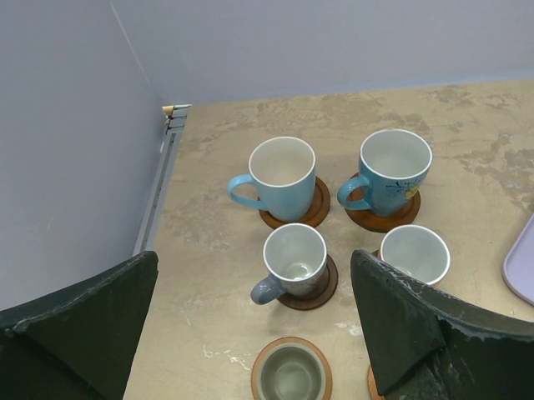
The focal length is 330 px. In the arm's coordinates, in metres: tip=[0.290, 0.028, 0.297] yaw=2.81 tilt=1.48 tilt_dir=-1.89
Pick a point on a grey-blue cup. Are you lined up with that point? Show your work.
Grey-blue cup: at (280, 174)
Spot straight below the gripper: (294, 367)
Offset right in the picture ≈ -0.003 m
Offset up in the picture ≈ 0.237 m
Picture right, in the arm's axes = (cos(yaw), sin(yaw)) = (cos(2.81), sin(2.81)) = (-0.946, 0.326)
Picture up, in the arm's axes = (-sin(yaw), cos(yaw)) = (-0.326, -0.946)
Move = offset right × picture right + offset up × picture up = -0.003 × (-0.946, 0.326) + 0.237 × (-0.326, -0.946) = (-0.074, -0.225) m
Target = tip + move = (0.290, 0.028) + (-0.074, -0.225) = (0.216, -0.197) m
Distance to move = √((-0.074)² + (-0.225)²) = 0.237 m
Lined up (within 0.02 m)? 0.237 ≥ 0.02, so no
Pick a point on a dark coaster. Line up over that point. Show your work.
Dark coaster: at (318, 212)
Spot straight below the gripper: (294, 367)
Offset right in the picture ≈ 0.046 m
Offset up in the picture ≈ 0.205 m
Picture right, in the arm's axes = (cos(yaw), sin(yaw)) = (cos(2.81), sin(2.81)) = (-0.946, 0.326)
Picture up, in the arm's axes = (-sin(yaw), cos(yaw)) = (-0.326, -0.946)
Move = offset right × picture right + offset up × picture up = 0.046 × (-0.946, 0.326) + 0.205 × (-0.326, -0.946) = (-0.110, -0.179) m
Target = tip + move = (0.290, 0.028) + (-0.110, -0.179) = (0.180, -0.151) m
Distance to move = √((-0.110)² + (-0.179)²) = 0.210 m
Lined up already (within 0.02 m)? 0.210 ≥ 0.02, so no
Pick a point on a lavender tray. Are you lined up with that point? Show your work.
Lavender tray: at (518, 268)
Spot straight below the gripper: (294, 367)
Offset right in the picture ≈ 0.284 m
Offset up in the picture ≈ 0.103 m
Picture right, in the arm's axes = (cos(yaw), sin(yaw)) = (cos(2.81), sin(2.81)) = (-0.946, 0.326)
Picture up, in the arm's axes = (-sin(yaw), cos(yaw)) = (-0.326, -0.946)
Move = offset right × picture right + offset up × picture up = 0.284 × (-0.946, 0.326) + 0.103 × (-0.326, -0.946) = (-0.302, -0.005) m
Target = tip + move = (0.290, 0.028) + (-0.302, -0.005) = (-0.012, 0.023) m
Distance to move = √((-0.302)² + (-0.005)²) = 0.302 m
Lined up (within 0.02 m)? 0.302 ≥ 0.02, so no
